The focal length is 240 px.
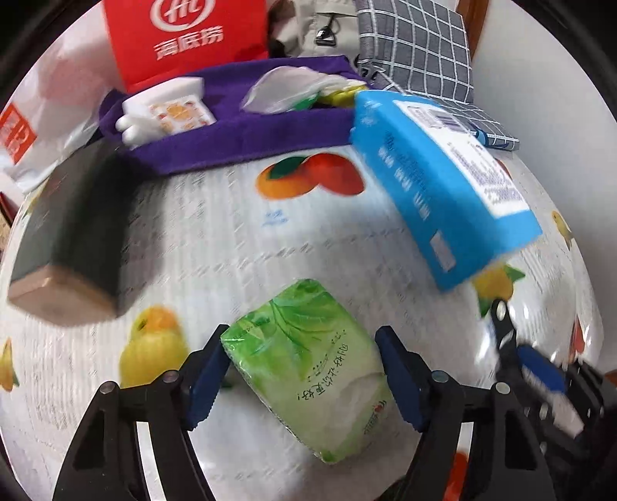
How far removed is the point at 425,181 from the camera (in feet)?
0.379

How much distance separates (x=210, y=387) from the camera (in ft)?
0.253

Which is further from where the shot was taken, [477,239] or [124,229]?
[124,229]

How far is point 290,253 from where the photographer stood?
0.466ft

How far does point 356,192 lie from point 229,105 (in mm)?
191

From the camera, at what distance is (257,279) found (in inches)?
5.25

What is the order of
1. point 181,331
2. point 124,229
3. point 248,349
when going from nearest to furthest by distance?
1. point 248,349
2. point 181,331
3. point 124,229

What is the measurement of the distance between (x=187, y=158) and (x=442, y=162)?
17.7cm

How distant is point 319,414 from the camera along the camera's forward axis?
0.081 metres

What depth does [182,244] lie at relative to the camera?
14.1 centimetres

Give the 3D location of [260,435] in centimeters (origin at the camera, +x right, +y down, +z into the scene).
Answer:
(-2.2, 8.3, 9.5)

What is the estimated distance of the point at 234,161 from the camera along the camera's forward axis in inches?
6.88

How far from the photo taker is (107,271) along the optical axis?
110 mm

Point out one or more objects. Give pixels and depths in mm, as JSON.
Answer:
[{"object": "fruit-print tablecloth", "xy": [216, 239], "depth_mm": 144}, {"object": "blue tissue box", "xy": [443, 185], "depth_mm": 103}, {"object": "green tissue pack", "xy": [308, 366], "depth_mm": 88}]

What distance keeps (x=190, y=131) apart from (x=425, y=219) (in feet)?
0.575

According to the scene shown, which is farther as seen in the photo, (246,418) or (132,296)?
(132,296)

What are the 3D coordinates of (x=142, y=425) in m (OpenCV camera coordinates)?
(-0.091, 0.089, 0.088)

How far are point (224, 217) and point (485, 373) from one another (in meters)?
0.205
